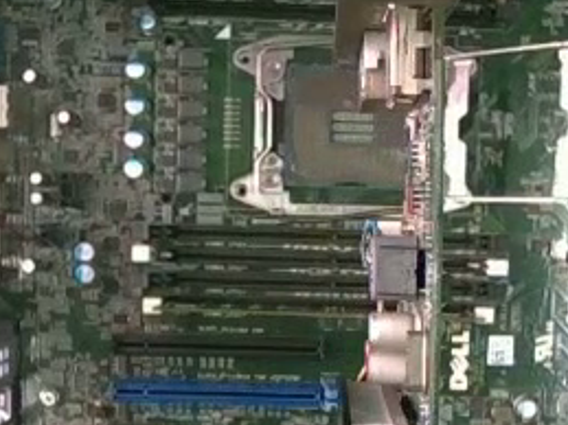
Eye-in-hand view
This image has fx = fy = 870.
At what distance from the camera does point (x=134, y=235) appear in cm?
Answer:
37.8cm
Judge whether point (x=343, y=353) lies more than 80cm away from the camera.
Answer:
No
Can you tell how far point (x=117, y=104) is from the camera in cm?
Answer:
37.9cm
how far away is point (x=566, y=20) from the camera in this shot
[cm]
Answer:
37.1cm
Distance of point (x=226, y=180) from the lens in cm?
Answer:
37.7cm
